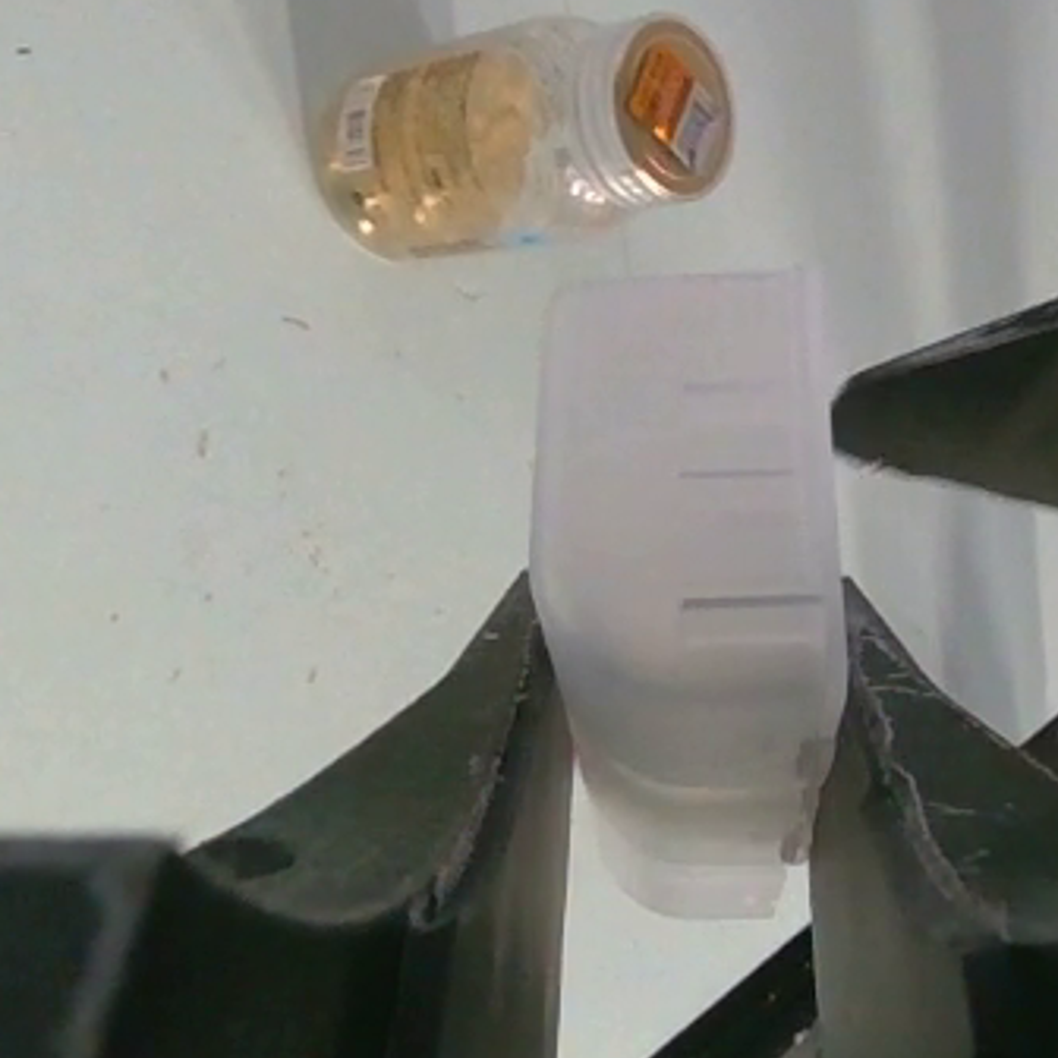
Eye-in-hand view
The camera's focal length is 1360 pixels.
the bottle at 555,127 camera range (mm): 281
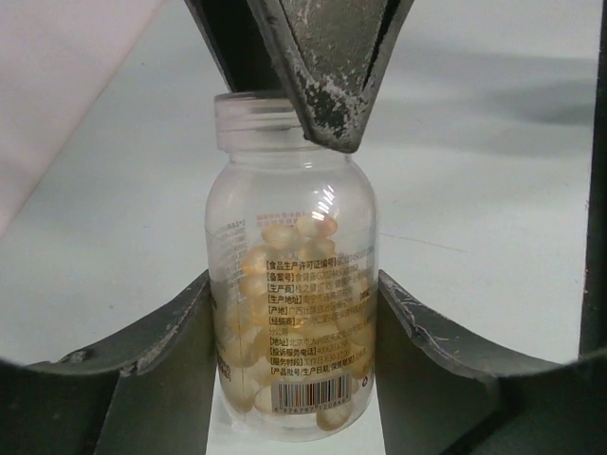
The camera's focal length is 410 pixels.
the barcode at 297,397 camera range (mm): 109
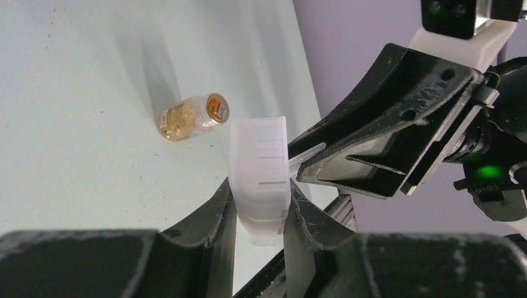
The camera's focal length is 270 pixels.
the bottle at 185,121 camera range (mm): 330
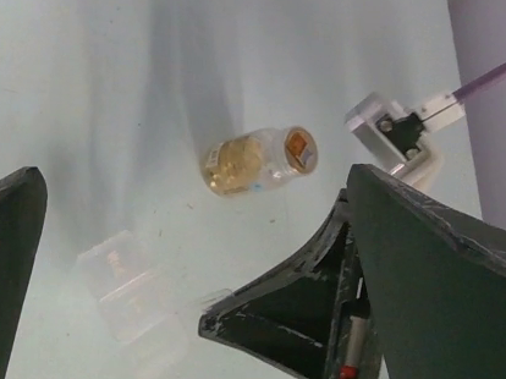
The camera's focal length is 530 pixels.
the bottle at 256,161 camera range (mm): 416
